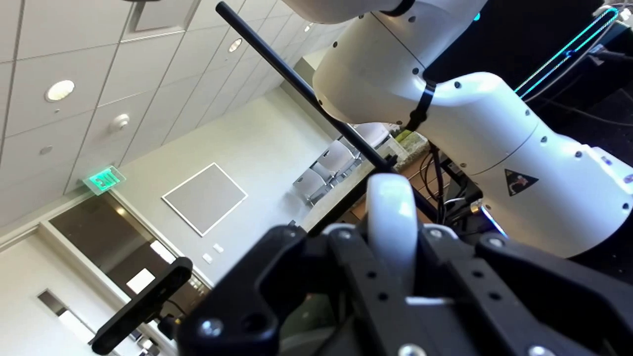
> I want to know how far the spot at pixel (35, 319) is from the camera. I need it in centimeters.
around 419.8 cm
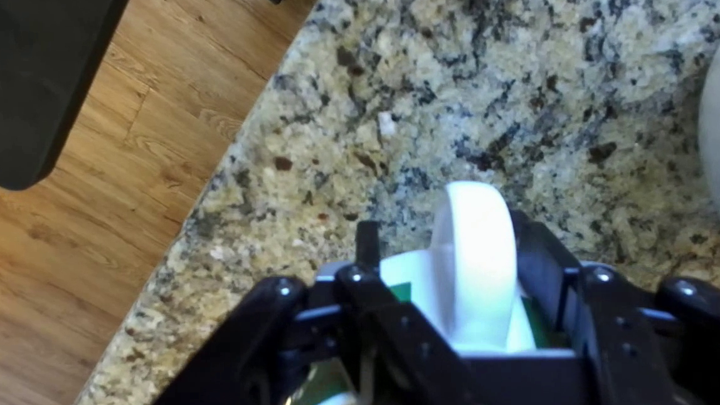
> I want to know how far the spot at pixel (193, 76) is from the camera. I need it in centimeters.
around 108.6 cm
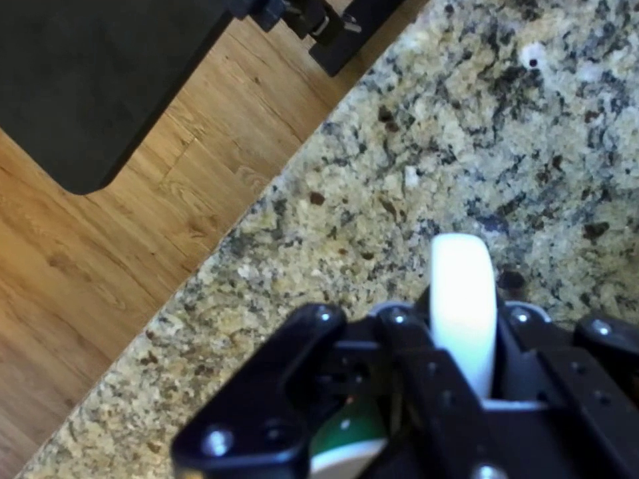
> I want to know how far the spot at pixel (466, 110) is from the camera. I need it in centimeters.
around 21.0 cm
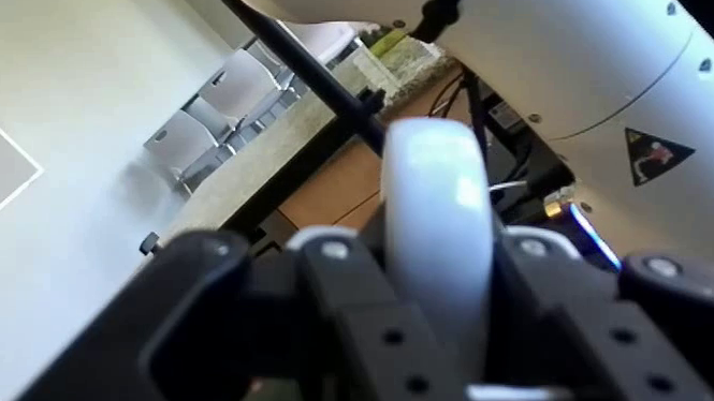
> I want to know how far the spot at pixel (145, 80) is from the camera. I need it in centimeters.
around 626.8 cm
